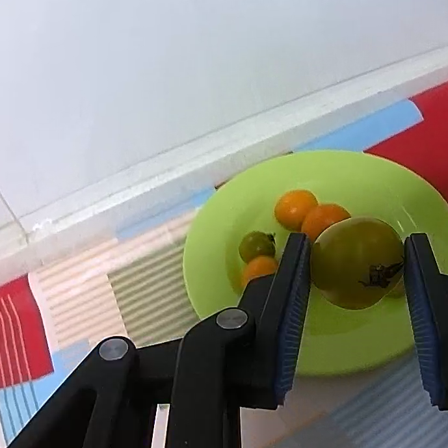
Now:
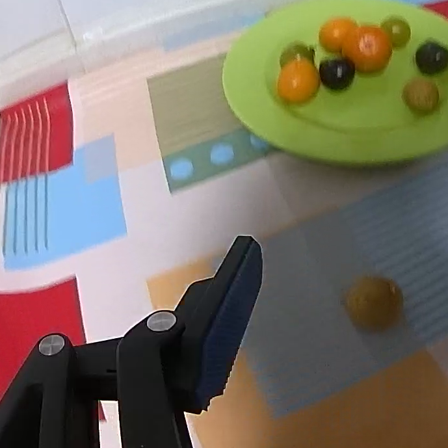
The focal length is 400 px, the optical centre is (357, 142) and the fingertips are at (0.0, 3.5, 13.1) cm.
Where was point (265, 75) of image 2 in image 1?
[226, 262]
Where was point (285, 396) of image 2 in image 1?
out of view
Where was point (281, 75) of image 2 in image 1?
[243, 270]
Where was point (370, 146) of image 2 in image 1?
[345, 350]
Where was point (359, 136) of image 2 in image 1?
[333, 337]
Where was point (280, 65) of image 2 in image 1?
[241, 257]
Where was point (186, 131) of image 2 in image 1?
[156, 323]
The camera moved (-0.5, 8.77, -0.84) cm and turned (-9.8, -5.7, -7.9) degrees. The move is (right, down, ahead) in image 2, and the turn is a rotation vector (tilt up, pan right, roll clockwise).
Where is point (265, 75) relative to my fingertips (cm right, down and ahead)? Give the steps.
Match in image 1: (226, 262)
Lens distortion: too large to triangulate
Depth ≈ 31.1 cm
Right of the camera ≈ -7.3 cm
Down from the camera ≈ -5.4 cm
From the fingertips = (right, down, depth) − fingertips = (-7.3, -5.4, 31.1) − (0.0, 3.5, 13.1) = (-7.3, -8.9, 18.0) cm
Is that point where the fingertips would close? no
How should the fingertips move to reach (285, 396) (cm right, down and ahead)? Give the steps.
Match in image 1: out of view, so can't triangulate
Depth ≈ 16.5 cm
Right of the camera ≈ -3.5 cm
Down from the camera ≈ 12.4 cm
From the fingertips = (right, down, depth) − fingertips = (-3.5, 12.4, 16.5) − (0.0, 3.5, 13.1) = (-3.5, 8.9, 3.4) cm
Is that point where the fingertips would close? no
